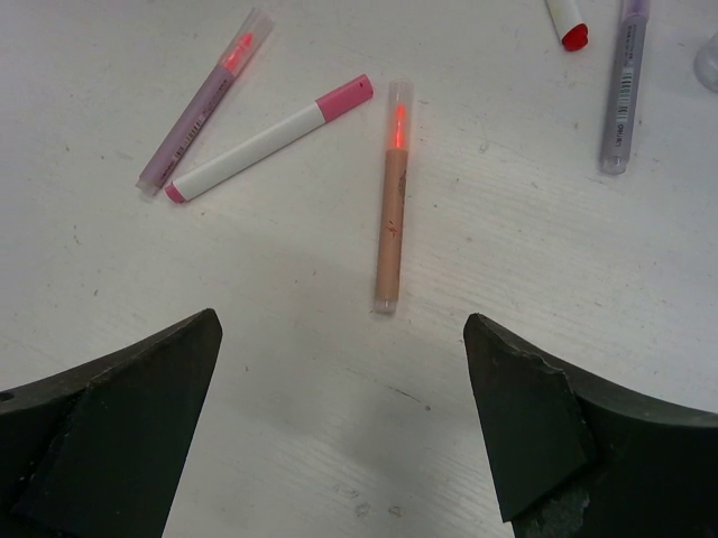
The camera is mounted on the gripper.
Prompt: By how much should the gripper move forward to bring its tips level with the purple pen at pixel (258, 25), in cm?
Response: Close to 18.4 centimeters.

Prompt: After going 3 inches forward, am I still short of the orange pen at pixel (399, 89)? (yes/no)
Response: Yes.

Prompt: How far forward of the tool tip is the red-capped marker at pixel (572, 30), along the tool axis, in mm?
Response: Around 154 millimeters to go.

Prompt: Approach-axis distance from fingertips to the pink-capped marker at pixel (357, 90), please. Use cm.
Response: The pink-capped marker at pixel (357, 90): 13.9 centimeters.

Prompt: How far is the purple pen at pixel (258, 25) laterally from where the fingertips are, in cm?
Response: Maybe 5.2 centimeters to the left.

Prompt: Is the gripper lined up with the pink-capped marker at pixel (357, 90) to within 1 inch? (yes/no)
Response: Yes.

